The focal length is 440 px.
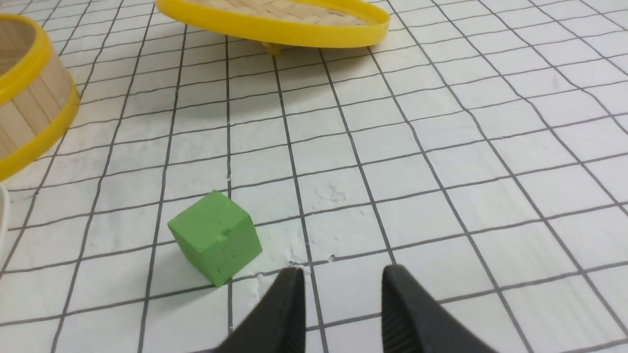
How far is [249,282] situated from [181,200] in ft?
0.31

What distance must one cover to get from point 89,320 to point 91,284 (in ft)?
0.09

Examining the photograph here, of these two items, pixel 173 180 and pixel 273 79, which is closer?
pixel 173 180

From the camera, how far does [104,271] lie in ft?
0.91

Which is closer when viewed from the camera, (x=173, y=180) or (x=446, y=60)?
(x=173, y=180)

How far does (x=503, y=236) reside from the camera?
0.864 feet

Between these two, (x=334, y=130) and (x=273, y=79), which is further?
(x=273, y=79)

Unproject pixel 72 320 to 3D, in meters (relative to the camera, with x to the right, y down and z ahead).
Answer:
(-0.142, 0.077, 0.253)

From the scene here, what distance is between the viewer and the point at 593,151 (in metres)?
0.31

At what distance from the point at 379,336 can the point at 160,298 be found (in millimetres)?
127

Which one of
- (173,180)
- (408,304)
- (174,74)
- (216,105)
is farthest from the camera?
(174,74)

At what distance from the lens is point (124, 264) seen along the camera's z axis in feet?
0.92

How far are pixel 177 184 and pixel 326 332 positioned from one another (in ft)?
0.54

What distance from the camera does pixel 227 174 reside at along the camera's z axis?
0.33 m

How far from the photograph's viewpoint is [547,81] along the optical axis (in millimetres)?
373

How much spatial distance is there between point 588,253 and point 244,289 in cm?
19.4

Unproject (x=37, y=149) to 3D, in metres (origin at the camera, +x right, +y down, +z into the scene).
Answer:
(-0.237, -0.029, 0.370)

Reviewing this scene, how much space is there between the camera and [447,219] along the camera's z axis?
0.28 metres

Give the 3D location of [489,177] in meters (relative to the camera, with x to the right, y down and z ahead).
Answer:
(0.111, -0.005, 0.299)

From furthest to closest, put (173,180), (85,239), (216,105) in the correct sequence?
1. (216,105)
2. (173,180)
3. (85,239)

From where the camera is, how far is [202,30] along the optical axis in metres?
0.52

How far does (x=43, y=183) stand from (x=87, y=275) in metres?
0.12

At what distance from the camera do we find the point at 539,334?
21.9 cm
